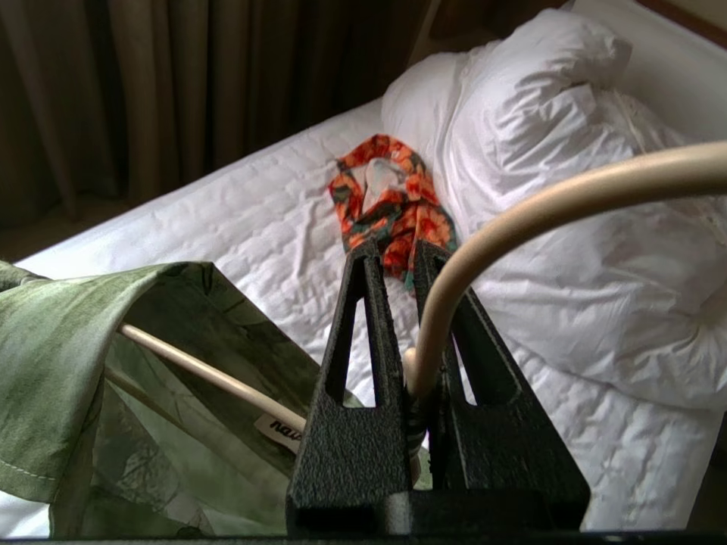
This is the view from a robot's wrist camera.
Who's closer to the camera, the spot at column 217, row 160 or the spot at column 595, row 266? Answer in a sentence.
Between the spot at column 595, row 266 and the spot at column 217, row 160, the nearer to the camera turns out to be the spot at column 595, row 266.
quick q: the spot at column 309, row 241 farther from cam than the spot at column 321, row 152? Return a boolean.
false
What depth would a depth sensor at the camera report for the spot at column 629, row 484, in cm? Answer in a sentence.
The spot at column 629, row 484 lies at roughly 87 cm from the camera.
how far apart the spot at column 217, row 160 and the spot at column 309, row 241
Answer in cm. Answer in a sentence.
The 3D distance between the spot at column 217, row 160 and the spot at column 309, row 241 comes to 100 cm.
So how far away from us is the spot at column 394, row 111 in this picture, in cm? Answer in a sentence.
From the viewpoint of this photo, the spot at column 394, row 111 is 129 cm away.
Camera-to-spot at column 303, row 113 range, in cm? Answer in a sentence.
The picture puts the spot at column 303, row 113 at a depth of 207 cm.
